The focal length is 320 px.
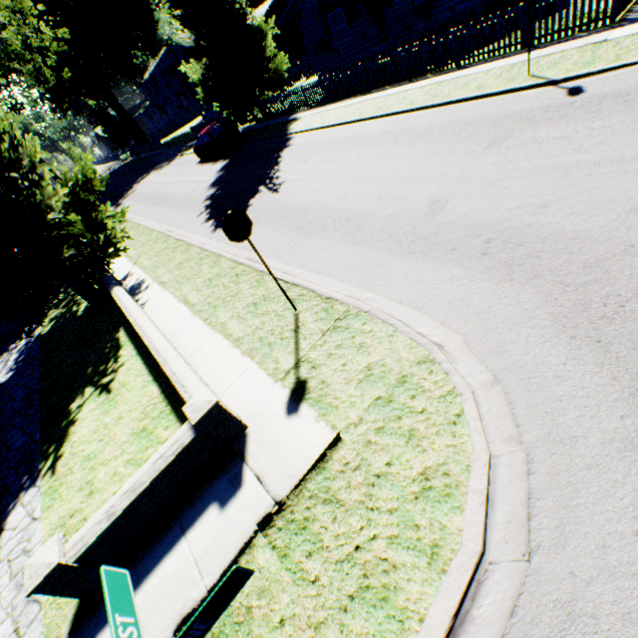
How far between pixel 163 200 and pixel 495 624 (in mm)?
23184

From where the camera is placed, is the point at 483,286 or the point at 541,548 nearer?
the point at 541,548

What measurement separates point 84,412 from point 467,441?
27.3ft

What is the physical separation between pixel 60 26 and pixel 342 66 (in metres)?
34.8

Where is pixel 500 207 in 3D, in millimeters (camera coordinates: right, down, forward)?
(3544, -2165, 6215)

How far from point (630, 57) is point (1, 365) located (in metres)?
21.9

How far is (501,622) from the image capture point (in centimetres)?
267

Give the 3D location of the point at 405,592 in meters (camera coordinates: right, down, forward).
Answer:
(0.81, 2.56, 2.98)

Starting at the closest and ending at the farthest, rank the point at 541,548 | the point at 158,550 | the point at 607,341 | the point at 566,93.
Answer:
the point at 541,548 → the point at 607,341 → the point at 158,550 → the point at 566,93

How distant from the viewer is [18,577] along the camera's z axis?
5.11 metres

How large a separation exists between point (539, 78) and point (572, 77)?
952 mm

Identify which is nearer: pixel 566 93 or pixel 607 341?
pixel 607 341

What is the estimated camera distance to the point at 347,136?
13375 millimetres

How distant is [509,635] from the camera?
261 centimetres

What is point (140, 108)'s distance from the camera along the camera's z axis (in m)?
79.2

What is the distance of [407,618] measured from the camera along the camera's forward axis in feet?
9.39

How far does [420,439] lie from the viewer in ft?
12.6

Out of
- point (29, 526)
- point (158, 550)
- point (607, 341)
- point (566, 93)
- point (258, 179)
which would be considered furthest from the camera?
point (258, 179)

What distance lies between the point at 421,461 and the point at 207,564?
2896 millimetres

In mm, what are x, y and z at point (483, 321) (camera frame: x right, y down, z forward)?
(2412, 36, 4664)

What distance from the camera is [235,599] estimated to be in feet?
11.6

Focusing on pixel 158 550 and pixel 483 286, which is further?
pixel 483 286

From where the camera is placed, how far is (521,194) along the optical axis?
20.4ft
